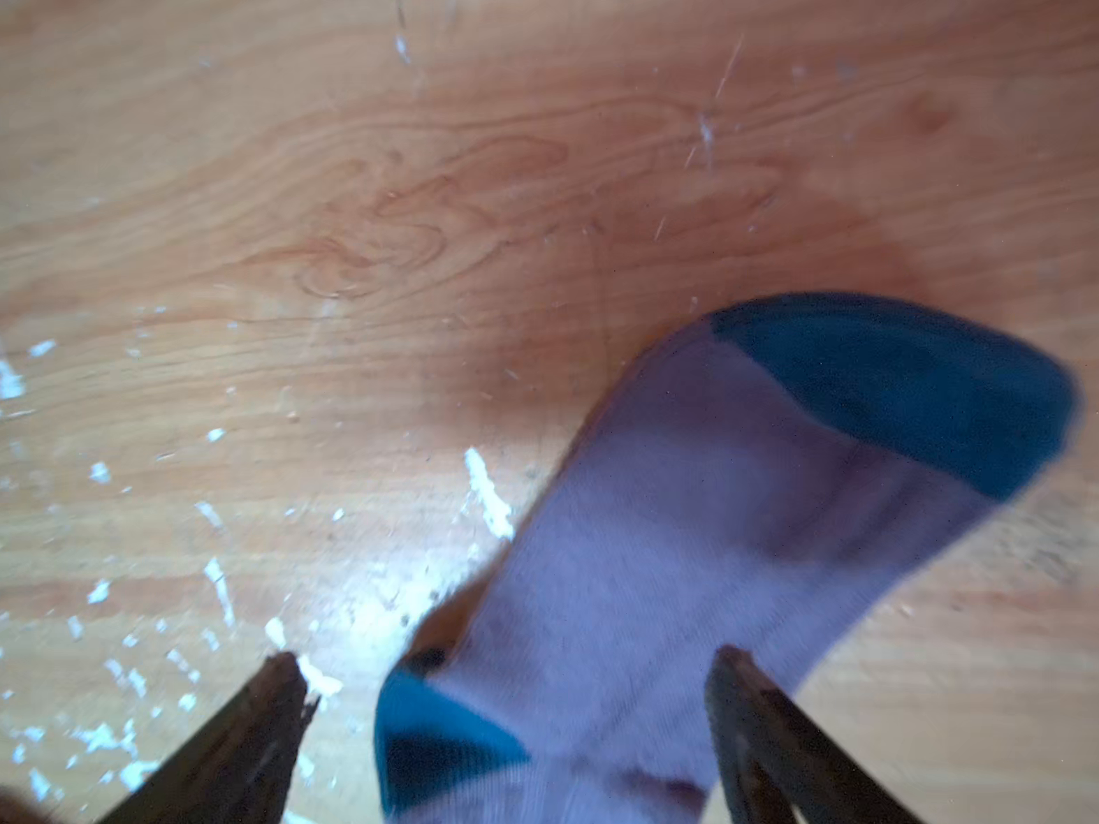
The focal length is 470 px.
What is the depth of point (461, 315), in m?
0.13
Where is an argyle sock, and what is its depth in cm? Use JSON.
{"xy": [824, 429], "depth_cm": 10.9}
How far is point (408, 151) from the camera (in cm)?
12.7
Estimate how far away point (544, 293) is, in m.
0.13
